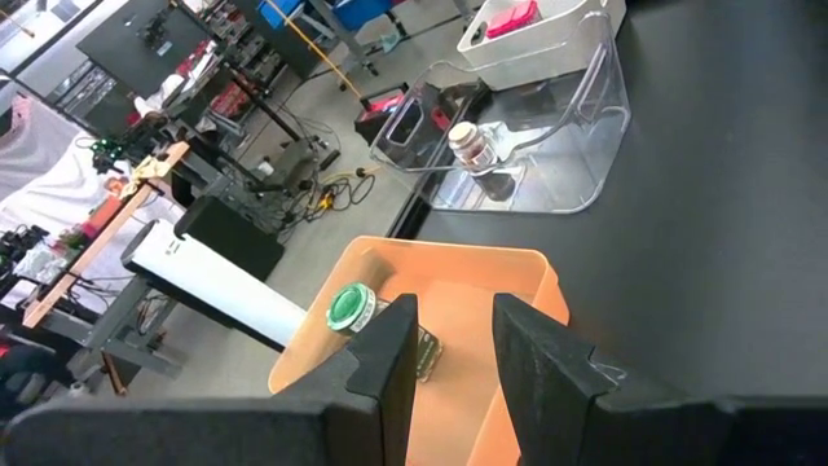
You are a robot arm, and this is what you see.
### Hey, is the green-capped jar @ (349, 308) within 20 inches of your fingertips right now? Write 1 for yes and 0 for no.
1

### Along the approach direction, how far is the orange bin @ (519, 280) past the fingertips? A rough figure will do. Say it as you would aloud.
nine inches

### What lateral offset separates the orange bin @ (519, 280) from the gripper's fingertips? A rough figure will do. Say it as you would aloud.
right: three inches

